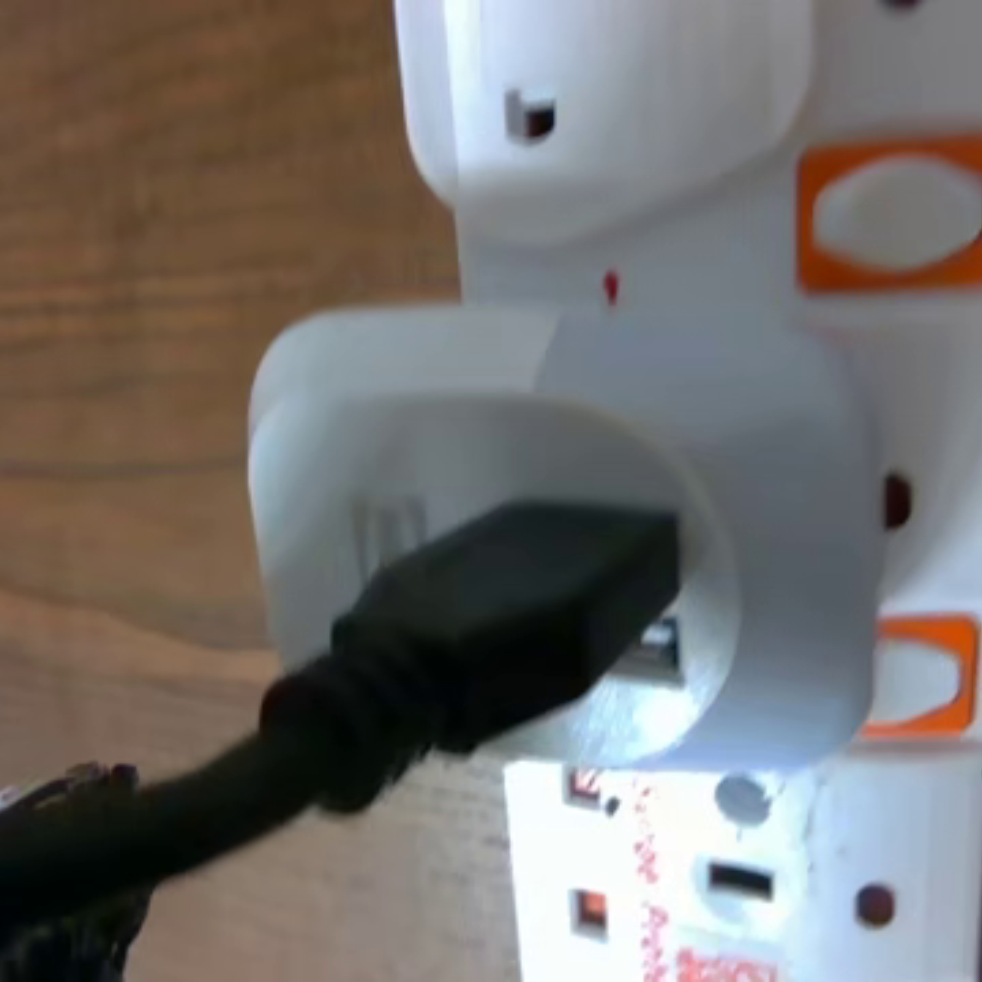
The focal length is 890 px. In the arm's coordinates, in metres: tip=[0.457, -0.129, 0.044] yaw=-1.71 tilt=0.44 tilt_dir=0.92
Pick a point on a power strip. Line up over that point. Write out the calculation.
Power strip: pixel (694, 874)
Where the gripper would land: (667, 633)
Error right in the picture ≈ 0.012 m
Error up in the picture ≈ -0.025 m
Picture right, in the arm's axes = (cos(yaw), sin(yaw)) = (cos(-1.71), sin(-1.71)) = (-0.139, -0.990)
Picture up, in the arm's axes = (-sin(yaw), cos(yaw)) = (0.990, -0.139)
Move = error right · picture right + error up · picture up = 0.012 · (-0.139, -0.990) + (-0.025) · (0.990, -0.139) = (-0.026, -0.008) m
Goal = tip + move = (0.457, -0.129) + (-0.026, -0.008) = (0.431, -0.137) m
Distance to move = √((-0.026)² + (-0.008)²) = 0.027 m
Already lined up (within 0.02 m)? 0.027 ≥ 0.02, so no
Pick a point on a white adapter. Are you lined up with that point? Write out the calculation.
White adapter: pixel (440, 410)
Where the gripper would land: (667, 633)
Error right in the picture ≈ -0.006 m
Error up in the picture ≈ 0.044 m
Picture right, in the arm's axes = (cos(yaw), sin(yaw)) = (cos(-1.71), sin(-1.71)) = (-0.139, -0.990)
Picture up, in the arm's axes = (-sin(yaw), cos(yaw)) = (0.990, -0.139)
Move = error right · picture right + error up · picture up = -0.006 · (-0.139, -0.990) + 0.044 · (0.990, -0.139) = (0.044, 0.000) m
Goal = tip + move = (0.457, -0.129) + (0.044, 0.000) = (0.501, -0.129) m
Distance to move = √(0.044² + 0.000²) = 0.044 m
Lined up (within 0.02 m)? 0.044 ≥ 0.02, so no
